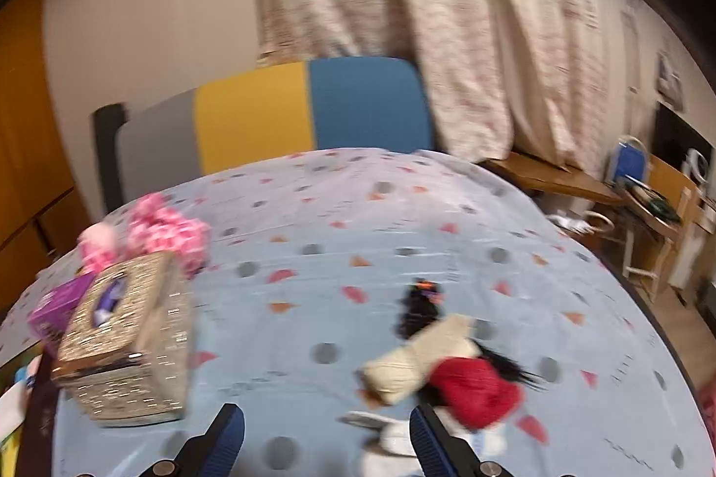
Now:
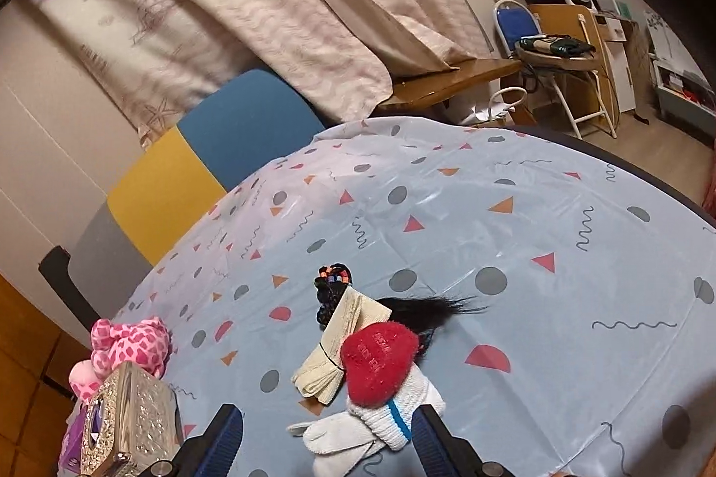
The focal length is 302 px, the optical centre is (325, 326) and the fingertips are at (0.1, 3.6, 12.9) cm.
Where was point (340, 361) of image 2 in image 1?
[430, 374]
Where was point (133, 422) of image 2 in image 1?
[158, 325]
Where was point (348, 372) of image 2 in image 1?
[446, 389]
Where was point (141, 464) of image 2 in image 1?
[152, 378]
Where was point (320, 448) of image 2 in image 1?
[393, 447]
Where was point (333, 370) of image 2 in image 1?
[418, 378]
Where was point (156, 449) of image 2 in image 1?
[170, 366]
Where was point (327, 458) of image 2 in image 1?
[387, 457]
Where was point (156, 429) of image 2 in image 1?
[174, 343]
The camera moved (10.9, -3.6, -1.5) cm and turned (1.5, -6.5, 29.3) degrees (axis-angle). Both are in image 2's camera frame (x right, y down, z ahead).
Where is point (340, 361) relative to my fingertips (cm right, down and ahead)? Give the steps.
Same point in image 1: (430, 374)
Lens distortion: small
Without the rotation = (430, 374) rotated by (-1.5, 6.5, -29.3) degrees = (482, 315)
Disparity in x = 482 − 340 = 142 px
Pixels from centre = 482 − 325 = 157 px
Depth = (focal length × move right − pixels from centre × move ahead) / disparity = (302 × 10.9 − 157 × (-1.5)) / 142 = (3291.8 − (-235.5)) / 142 = 3527.3 / 142 = 24.8 cm
Right of the camera = (x − centre x) × depth / focal length = (340 − 325) × 24.8 / 302 = 1.2 cm
Down from the camera = (y − centre y) × depth / focal length = (361 − 326) × 24.8 / 302 = 2.9 cm
Offset = (right, down, depth) − fingertips = (1.2, 2.9, 24.8) − (0.1, 3.6, 12.9) = (1.1, -0.7, 11.9) cm
If I closed now, would that point be between the fingertips? no
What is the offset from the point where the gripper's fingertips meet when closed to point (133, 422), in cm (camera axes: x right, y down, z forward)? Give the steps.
Same point in image 1: (158, 325)
Lens distortion: too large to triangulate
Depth by eye ≈ 26.7 cm
Right of the camera ≈ -20.8 cm
Down from the camera ≈ 10.3 cm
Offset = (right, down, depth) − fingertips = (-20.8, 10.3, 26.7) − (0.1, 3.6, 12.9) = (-20.9, 6.7, 13.8) cm
If I closed now, would that point be between the fingertips? no
